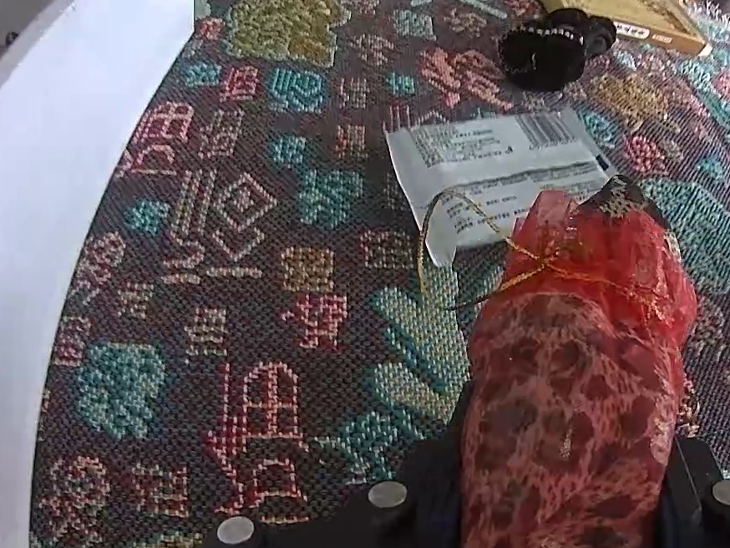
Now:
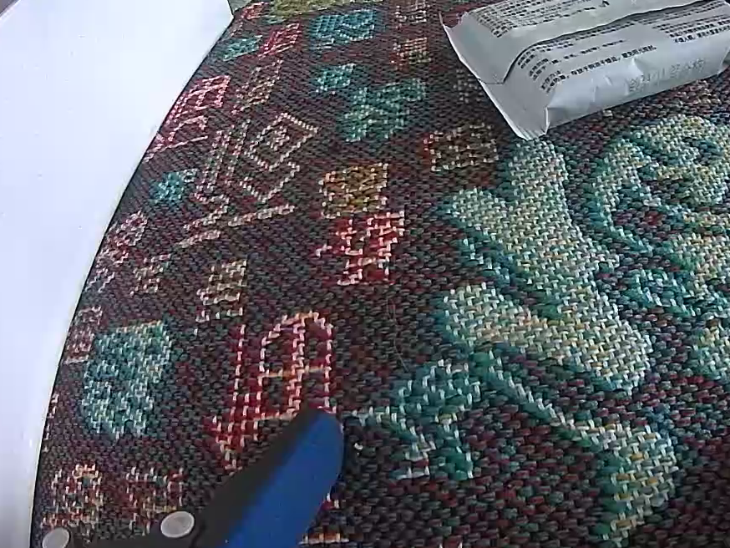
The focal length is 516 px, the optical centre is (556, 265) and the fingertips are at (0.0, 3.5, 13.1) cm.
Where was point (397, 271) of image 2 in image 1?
[342, 344]
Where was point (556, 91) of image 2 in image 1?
[464, 234]
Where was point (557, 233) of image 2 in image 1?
[448, 334]
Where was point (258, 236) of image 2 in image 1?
[233, 291]
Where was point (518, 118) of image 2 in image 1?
[434, 245]
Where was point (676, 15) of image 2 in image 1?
[559, 176]
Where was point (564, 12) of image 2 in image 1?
[478, 152]
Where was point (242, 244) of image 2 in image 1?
[220, 295]
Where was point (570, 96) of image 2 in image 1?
[473, 239]
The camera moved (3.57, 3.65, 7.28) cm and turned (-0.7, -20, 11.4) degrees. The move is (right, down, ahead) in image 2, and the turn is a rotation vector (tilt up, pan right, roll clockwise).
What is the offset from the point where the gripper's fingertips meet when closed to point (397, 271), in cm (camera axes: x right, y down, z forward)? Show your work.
Same point in image 1: (342, 344)
Lens distortion: too large to triangulate
Estimated depth ~ 13.6 cm
Right of the camera ~ -4.4 cm
Down from the camera ~ 0.2 cm
From the fingertips = (right, down, depth) - fingertips = (-4.4, 0.2, 13.6) - (0.0, 3.5, 13.1) = (-4.4, -3.3, 0.5) cm
Between the fingers? no
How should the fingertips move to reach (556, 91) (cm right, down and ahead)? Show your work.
Same point in image 1: (464, 234)
Lens distortion: small
Without the rotation = (464, 234) rotated by (0.7, 20, -11.4) degrees = (640, 228)
Parallax in y = 228 - 91 = 137 px
Pixels from centre = 228 - 265 = -37 px
Depth = (focal length * move down - pixels from centre * move ahead) / parallax = (516 * 3.65 - (-37) * 7.28) / 137 = (1883.4 - (-269.36)) / 137 = 2152.76 / 137 = 15.7 cm
Right of the camera ~ 0.0 cm
Down from the camera ~ -5.5 cm
From the fingertips = (right, down, depth) - fingertips = (0.0, -5.5, 15.7) - (0.0, 3.5, 13.1) = (0.0, -9.0, 2.6) cm
Between the fingers? no
